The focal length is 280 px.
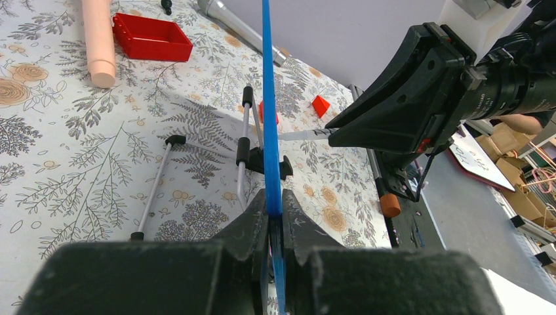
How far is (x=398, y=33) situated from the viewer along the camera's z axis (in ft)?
2.419

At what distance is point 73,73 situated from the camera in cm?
33.9

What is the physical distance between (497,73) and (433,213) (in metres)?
0.403

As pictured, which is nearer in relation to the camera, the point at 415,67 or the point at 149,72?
the point at 415,67

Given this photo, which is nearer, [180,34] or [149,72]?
[149,72]

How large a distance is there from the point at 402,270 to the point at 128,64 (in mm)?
458

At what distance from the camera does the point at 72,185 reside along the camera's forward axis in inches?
10.09

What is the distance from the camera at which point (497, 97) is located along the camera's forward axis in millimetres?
231

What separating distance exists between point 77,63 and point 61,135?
0.414 feet

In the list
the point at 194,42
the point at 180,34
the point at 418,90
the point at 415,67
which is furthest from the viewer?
the point at 194,42

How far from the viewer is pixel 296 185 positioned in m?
0.418

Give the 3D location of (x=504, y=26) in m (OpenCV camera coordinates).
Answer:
(0.152, -0.090, 0.188)

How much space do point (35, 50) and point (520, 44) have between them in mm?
505

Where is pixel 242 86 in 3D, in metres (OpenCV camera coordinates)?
(-0.067, -0.135, 0.516)

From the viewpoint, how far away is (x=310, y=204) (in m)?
0.405

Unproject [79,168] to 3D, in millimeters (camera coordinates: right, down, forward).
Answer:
(-193, 8, 269)

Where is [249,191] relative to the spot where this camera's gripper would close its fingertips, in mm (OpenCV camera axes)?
(-36, 21, 212)

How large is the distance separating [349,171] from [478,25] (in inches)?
13.41

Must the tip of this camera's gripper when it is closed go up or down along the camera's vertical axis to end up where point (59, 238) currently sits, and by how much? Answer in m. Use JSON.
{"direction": "down", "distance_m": 0.044}

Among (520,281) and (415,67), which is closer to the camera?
(415,67)

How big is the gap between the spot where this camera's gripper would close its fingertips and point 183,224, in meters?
0.174

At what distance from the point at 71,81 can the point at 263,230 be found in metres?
0.359

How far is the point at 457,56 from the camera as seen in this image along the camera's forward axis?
0.201 metres

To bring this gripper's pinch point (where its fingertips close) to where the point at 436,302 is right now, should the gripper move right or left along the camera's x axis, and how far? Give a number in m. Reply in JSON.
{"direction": "right", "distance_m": 0.019}

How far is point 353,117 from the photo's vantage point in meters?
0.273

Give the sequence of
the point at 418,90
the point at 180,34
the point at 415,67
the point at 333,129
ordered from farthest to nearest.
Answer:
the point at 180,34, the point at 333,129, the point at 415,67, the point at 418,90

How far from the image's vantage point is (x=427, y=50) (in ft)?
0.754
